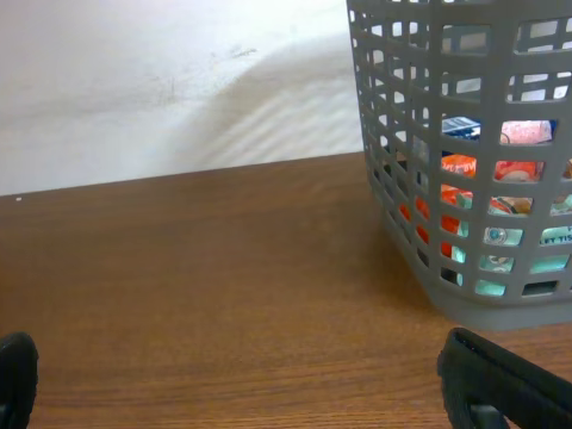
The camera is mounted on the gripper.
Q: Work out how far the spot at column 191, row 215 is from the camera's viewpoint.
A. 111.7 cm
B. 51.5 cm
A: B.
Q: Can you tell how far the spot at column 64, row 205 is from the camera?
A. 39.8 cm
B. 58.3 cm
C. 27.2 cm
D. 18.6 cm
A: B.
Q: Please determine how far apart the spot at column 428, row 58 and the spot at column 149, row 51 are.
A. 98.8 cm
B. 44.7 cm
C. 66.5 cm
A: B.
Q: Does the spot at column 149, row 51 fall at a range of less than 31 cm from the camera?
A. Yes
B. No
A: B.
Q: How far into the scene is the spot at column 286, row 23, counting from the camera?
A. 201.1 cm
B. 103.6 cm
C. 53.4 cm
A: C.
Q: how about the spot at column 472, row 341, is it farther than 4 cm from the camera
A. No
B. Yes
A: B.
